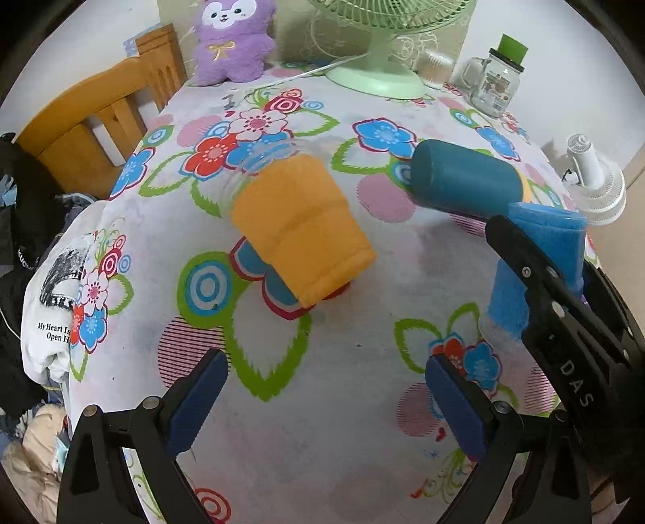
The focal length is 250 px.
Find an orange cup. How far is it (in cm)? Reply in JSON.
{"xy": [302, 238], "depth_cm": 12.2}
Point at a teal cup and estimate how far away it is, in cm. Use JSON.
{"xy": [464, 186], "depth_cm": 16.5}
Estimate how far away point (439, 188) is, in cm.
17.1
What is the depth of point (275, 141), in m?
0.23
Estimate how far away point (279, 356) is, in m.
0.15
